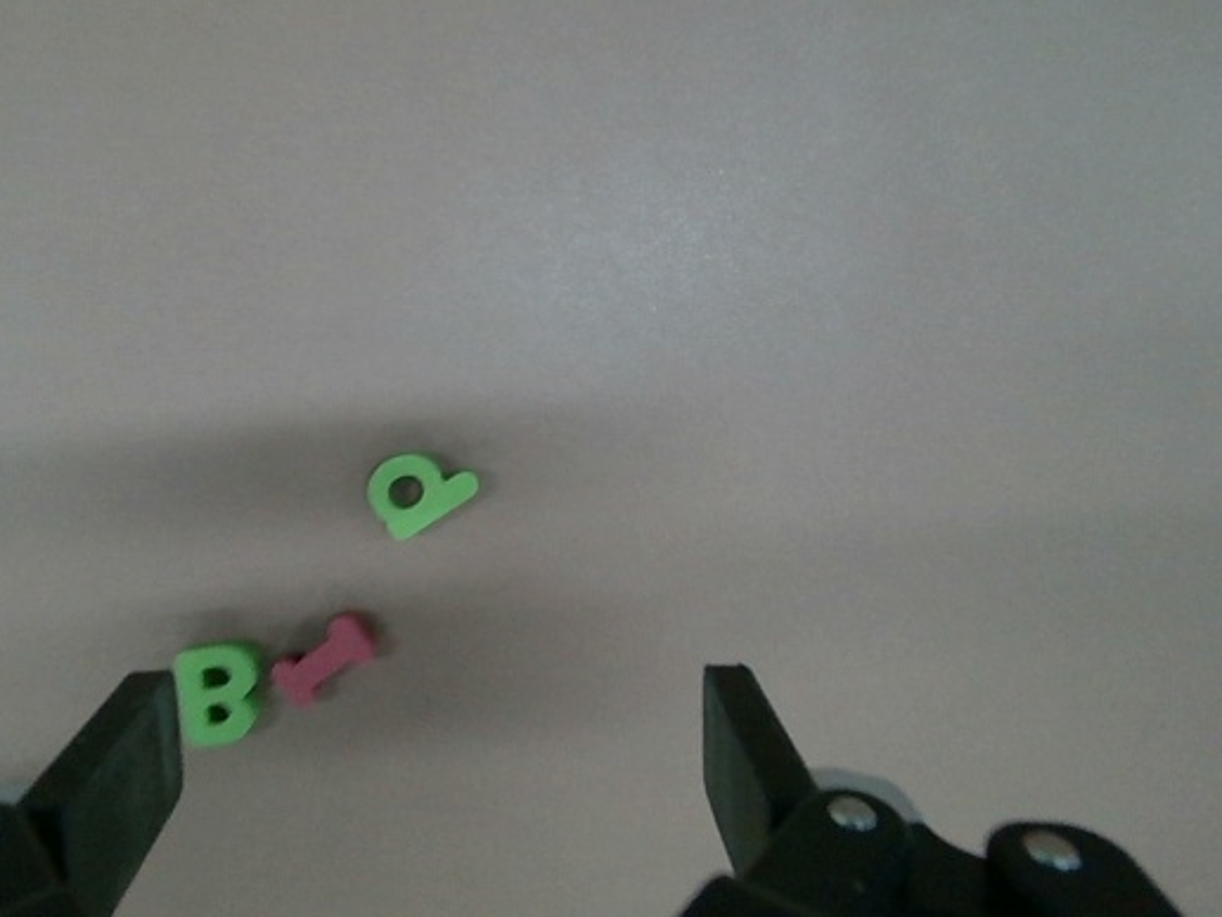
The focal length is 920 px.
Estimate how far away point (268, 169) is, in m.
0.30
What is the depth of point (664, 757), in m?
0.30
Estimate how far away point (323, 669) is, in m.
0.29
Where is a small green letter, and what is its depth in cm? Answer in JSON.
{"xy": [410, 496], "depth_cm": 29.8}
